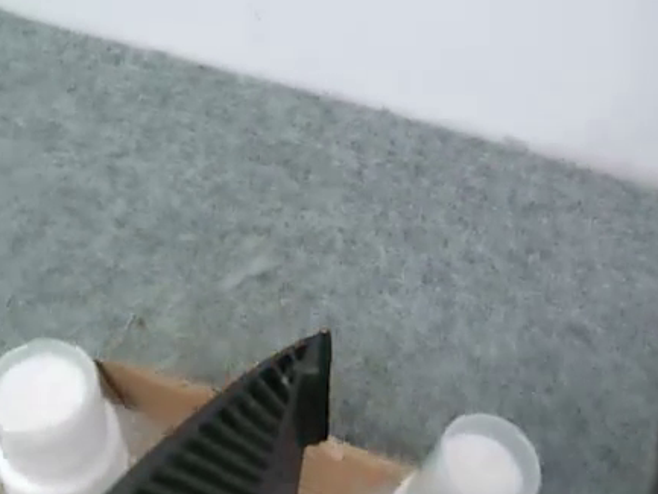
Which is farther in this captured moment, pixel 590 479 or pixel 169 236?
pixel 169 236

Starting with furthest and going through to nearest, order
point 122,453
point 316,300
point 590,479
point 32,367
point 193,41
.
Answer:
1. point 193,41
2. point 316,300
3. point 590,479
4. point 122,453
5. point 32,367

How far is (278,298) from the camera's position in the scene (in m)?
0.320

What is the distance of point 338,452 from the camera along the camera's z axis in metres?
0.230

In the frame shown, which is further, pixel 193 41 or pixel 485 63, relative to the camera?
pixel 193 41

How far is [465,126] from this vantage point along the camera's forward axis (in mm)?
389

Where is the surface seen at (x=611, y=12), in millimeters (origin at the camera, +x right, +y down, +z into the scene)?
(133, -110, 307)

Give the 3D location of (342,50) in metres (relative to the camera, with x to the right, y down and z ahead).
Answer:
(0.007, -0.108, 0.375)

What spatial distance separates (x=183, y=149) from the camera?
37.1 cm

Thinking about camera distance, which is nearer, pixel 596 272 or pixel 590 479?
pixel 590 479

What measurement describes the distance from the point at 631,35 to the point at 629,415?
0.583ft

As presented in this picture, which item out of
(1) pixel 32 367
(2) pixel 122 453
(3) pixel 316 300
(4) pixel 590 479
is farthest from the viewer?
(3) pixel 316 300

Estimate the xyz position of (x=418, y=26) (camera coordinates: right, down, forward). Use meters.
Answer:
(0.046, -0.114, 0.347)

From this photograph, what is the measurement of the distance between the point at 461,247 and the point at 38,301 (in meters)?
0.194

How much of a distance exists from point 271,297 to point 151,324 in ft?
0.171

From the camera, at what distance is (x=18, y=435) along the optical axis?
0.133 m

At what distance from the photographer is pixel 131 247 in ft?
1.094

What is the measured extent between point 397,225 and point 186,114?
0.134 meters

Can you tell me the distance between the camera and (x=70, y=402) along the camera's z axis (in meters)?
0.131

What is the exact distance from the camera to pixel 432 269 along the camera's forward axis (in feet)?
1.096

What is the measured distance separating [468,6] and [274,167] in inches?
5.11

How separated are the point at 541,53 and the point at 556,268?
11.0cm

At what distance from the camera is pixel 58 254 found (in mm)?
329
